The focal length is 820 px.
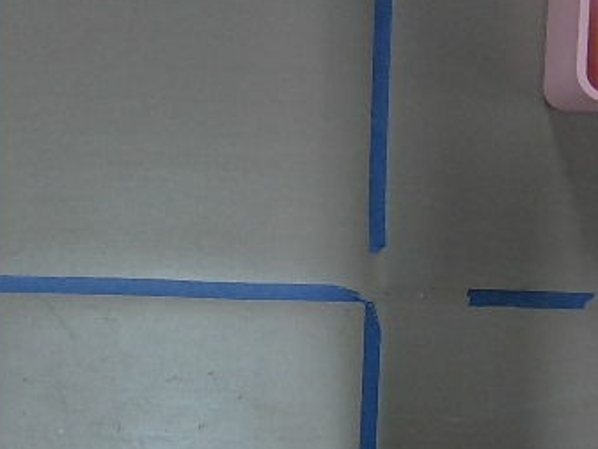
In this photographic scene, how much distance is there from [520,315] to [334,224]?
123 millimetres

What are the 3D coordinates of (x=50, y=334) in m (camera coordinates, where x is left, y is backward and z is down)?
(0.150, -0.499, 0.067)

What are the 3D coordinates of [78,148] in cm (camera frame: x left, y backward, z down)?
(13.0, -49.3, -4.5)

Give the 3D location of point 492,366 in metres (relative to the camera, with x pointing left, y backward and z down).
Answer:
(-0.116, -0.485, 0.085)

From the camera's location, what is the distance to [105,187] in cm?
49.3

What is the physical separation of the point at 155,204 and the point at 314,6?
0.150 metres

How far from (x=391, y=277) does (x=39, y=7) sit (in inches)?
10.23

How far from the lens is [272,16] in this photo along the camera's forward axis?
48.4 cm

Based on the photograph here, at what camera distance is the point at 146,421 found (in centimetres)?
49.8

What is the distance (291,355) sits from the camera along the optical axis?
1.611ft

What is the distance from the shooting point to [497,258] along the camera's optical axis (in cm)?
48.3

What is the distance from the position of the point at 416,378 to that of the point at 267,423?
9.4 cm

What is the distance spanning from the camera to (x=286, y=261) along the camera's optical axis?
48.9cm

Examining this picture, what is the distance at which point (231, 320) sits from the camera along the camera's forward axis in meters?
0.492

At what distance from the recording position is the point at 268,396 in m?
0.493

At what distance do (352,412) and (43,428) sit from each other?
188 millimetres

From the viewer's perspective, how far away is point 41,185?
1.625ft

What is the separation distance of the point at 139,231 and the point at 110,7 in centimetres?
13.1
